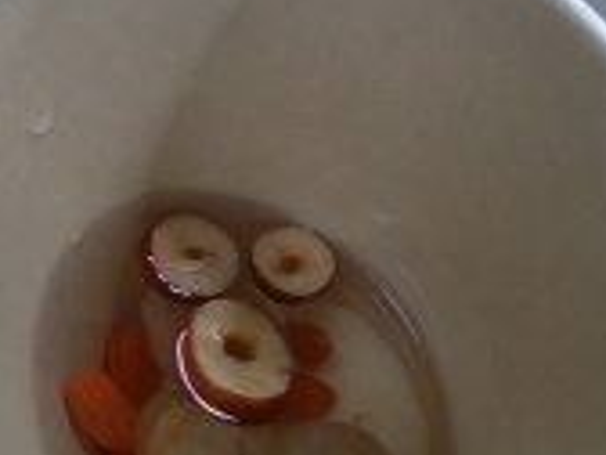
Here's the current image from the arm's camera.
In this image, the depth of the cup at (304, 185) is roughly 13 centimetres.
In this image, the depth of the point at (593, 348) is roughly 9 centimetres.
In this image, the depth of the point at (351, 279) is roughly 14 centimetres.
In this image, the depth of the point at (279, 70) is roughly 11 centimetres.
